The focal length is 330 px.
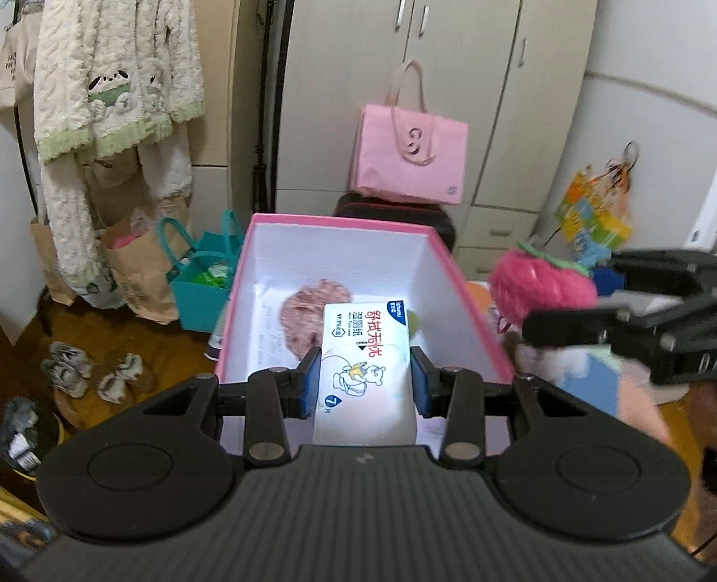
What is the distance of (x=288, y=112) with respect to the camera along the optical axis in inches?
34.01

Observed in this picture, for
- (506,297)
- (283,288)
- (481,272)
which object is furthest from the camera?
(481,272)

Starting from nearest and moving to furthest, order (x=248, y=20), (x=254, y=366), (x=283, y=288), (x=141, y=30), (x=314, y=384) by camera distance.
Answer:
1. (x=314, y=384)
2. (x=254, y=366)
3. (x=283, y=288)
4. (x=141, y=30)
5. (x=248, y=20)

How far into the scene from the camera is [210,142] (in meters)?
0.977

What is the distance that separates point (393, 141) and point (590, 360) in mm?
733

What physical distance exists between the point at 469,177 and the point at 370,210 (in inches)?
16.26

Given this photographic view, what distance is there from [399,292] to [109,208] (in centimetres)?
117.2

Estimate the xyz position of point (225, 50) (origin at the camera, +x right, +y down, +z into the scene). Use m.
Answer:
(-0.418, -0.692, 0.792)

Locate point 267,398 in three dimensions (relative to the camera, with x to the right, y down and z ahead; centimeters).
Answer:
(-2.6, 3.4, 8.5)

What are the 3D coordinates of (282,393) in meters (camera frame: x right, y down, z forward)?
(-0.026, 0.038, 0.102)

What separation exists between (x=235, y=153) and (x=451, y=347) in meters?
1.026

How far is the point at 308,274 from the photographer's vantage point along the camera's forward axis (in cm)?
39.4

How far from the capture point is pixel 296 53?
2.503ft

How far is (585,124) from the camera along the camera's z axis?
3.087ft

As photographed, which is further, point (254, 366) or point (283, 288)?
point (283, 288)

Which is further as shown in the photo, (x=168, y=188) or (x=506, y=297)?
(x=168, y=188)

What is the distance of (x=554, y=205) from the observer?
1.146 meters

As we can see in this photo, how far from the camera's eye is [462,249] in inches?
50.37

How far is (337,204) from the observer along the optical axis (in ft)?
3.316

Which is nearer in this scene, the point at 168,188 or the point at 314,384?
the point at 314,384

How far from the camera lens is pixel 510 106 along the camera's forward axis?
932mm

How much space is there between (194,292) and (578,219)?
1.169 m

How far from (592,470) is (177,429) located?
8.9 cm
